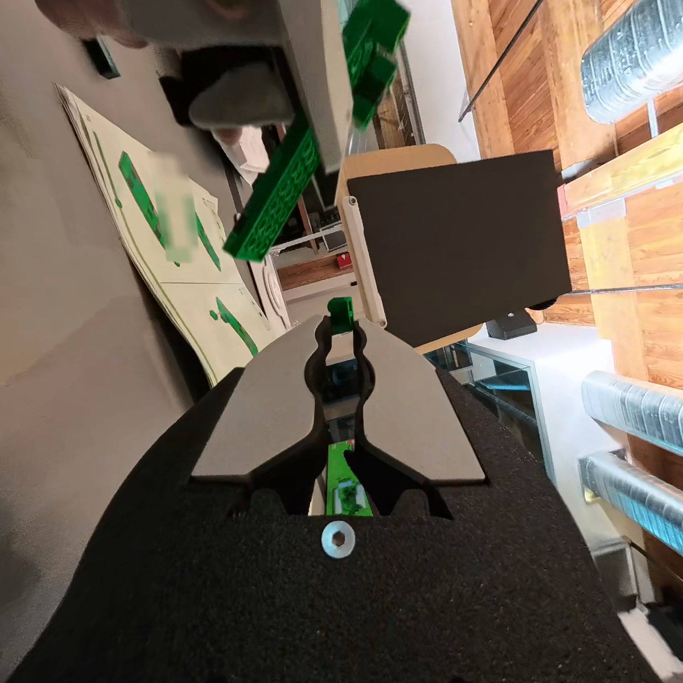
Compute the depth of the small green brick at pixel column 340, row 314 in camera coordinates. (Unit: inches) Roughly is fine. 5 inches
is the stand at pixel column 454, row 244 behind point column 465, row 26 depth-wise no
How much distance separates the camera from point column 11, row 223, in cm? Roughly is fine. 10 centimeters
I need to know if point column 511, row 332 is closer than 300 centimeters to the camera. no
